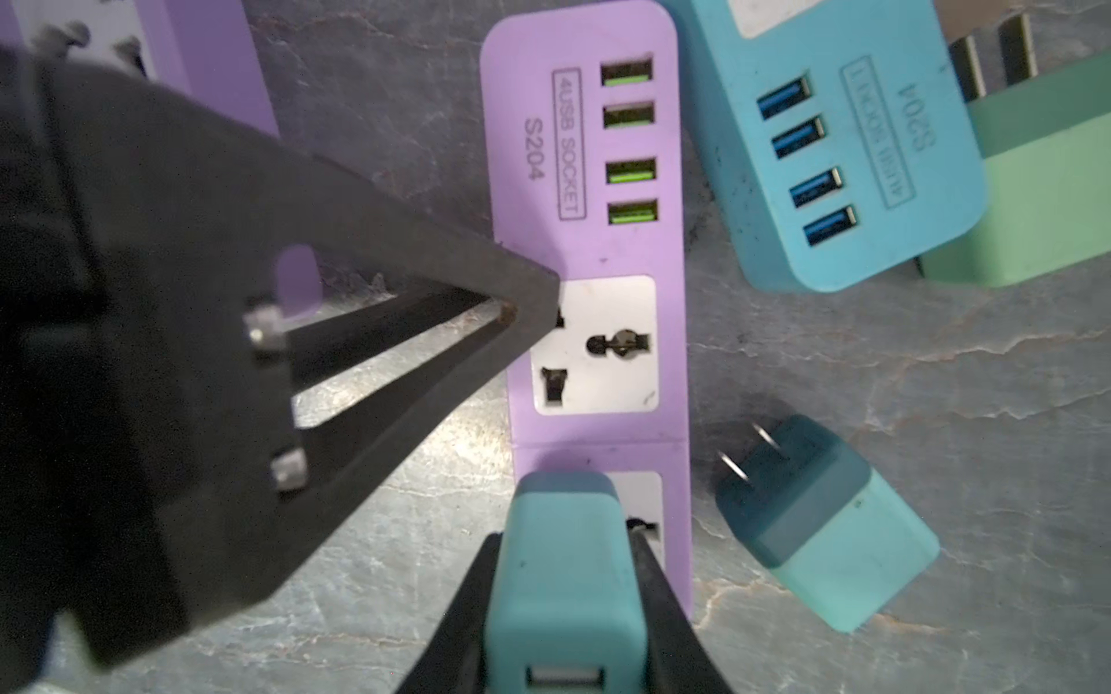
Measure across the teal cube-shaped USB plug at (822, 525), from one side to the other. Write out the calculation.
Real span ≈ 3.9 cm
Opposite edges: (773, 575), (876, 472)
Span in the image = √((876 − 773)² + (575 − 472)²) = 146 px
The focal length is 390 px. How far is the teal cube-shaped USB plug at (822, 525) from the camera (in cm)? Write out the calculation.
Distance from the camera = focal length × real span / span in the image = 390 × 3.9 / 146 = 10.4 cm
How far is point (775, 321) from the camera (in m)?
0.13
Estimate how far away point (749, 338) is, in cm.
13.1
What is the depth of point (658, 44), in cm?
9.3
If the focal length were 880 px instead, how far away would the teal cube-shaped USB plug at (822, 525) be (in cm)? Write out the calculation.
Distance from the camera = focal length × real span / span in the image = 880 × 3.9 / 146 = 23.5 cm
